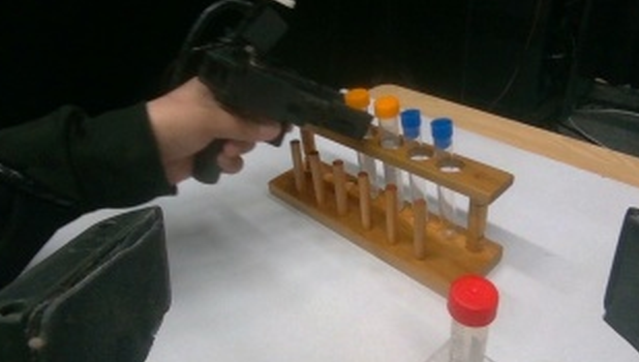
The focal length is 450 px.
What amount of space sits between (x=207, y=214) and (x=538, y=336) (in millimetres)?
331

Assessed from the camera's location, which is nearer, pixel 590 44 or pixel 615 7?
pixel 590 44

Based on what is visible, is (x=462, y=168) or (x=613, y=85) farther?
(x=613, y=85)

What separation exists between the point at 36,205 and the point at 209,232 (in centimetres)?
16.0

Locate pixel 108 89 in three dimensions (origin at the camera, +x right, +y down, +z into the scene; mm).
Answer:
(-500, -215, 1098)

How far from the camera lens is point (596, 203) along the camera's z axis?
420mm

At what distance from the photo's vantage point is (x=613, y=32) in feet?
6.229

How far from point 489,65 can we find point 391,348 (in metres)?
1.534

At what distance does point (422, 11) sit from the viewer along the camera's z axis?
1.712m

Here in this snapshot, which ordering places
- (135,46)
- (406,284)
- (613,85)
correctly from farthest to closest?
(613,85) → (135,46) → (406,284)

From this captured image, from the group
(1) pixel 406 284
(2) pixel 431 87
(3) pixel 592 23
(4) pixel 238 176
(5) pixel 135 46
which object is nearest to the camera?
(1) pixel 406 284

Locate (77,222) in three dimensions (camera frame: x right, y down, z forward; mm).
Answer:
(-259, 45, 492)

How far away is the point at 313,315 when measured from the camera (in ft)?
1.142

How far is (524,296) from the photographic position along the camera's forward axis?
33.9 cm

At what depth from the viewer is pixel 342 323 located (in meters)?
0.338

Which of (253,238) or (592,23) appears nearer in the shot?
(253,238)

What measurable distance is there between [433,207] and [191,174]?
0.234 metres

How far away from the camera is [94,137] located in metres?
0.335

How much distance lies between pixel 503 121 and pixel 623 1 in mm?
1695

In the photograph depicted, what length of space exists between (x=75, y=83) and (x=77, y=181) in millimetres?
833

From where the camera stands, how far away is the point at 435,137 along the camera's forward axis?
1.099 ft

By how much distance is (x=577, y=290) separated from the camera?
33.6 centimetres

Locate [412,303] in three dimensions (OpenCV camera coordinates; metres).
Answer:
(0.073, 0.096, 0.347)
